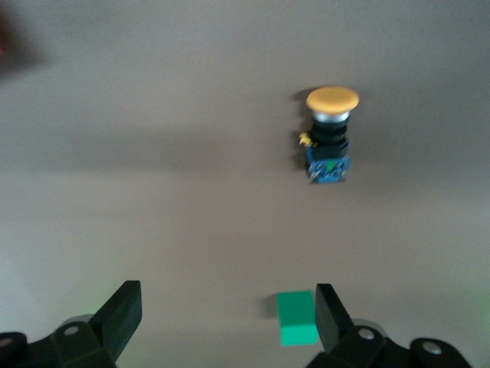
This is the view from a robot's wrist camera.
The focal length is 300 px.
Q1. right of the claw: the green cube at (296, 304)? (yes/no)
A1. yes

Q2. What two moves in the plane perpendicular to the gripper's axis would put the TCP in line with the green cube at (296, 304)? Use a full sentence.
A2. The alignment correction needed for the green cube at (296, 304) in gripper coordinates is 7.6 centimetres right and 11.5 centimetres down.

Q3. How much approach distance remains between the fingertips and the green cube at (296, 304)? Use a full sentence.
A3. The remaining forward travel before the fingers are even with the green cube at (296, 304) is 22.4 centimetres.

